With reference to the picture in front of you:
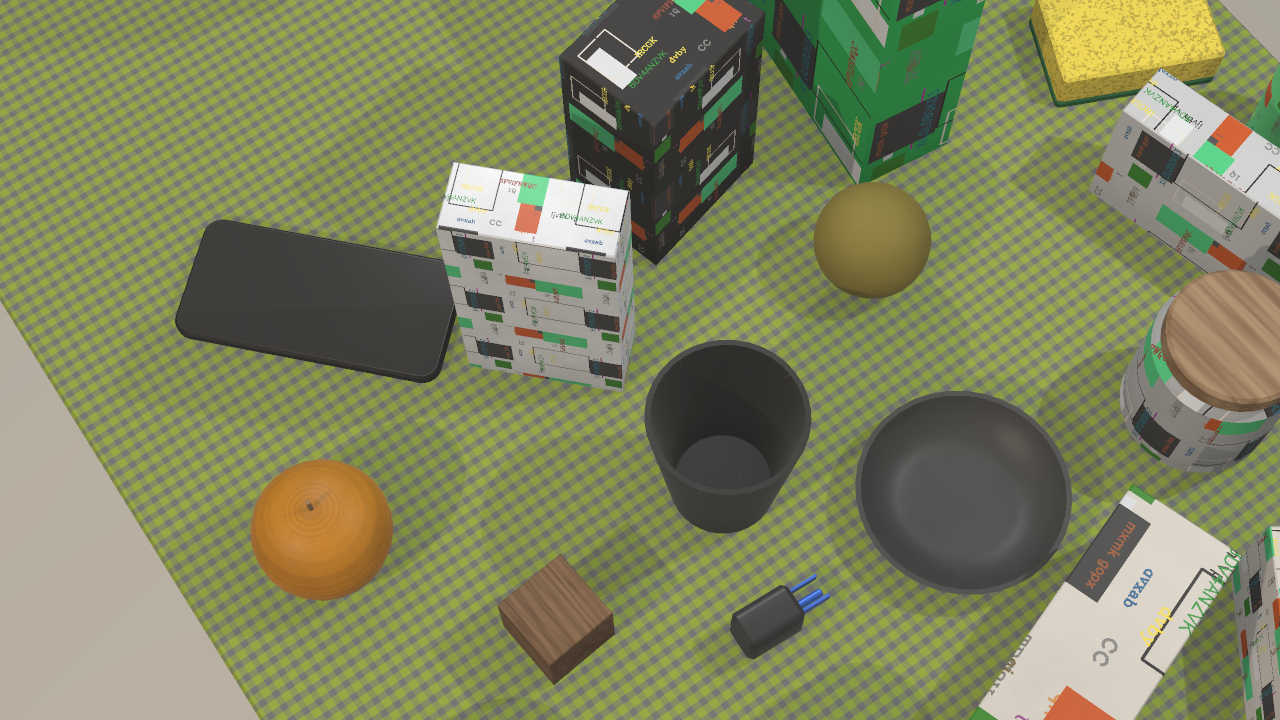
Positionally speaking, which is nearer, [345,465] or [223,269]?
[345,465]

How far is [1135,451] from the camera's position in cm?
106.3

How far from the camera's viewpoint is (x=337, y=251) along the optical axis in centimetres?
111.1

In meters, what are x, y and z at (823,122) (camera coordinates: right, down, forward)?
(0.110, -0.142, 1.133)

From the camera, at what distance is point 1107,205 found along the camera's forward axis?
1125mm

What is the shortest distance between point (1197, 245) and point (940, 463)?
199mm

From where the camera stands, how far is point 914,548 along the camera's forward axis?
1037 millimetres

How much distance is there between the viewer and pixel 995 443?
1059 mm

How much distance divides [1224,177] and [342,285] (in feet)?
1.64

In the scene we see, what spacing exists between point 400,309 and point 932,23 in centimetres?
34.2

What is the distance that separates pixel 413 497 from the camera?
1058 millimetres

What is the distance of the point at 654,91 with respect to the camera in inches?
38.30

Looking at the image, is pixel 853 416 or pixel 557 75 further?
pixel 557 75

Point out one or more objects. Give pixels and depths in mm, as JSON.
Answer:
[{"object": "box", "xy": [664, 108], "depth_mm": 969}]

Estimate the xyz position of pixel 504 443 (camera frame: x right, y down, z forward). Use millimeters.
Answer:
(-77, 47, 1070)

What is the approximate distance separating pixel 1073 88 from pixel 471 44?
0.37m

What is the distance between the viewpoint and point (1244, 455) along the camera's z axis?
1.04m
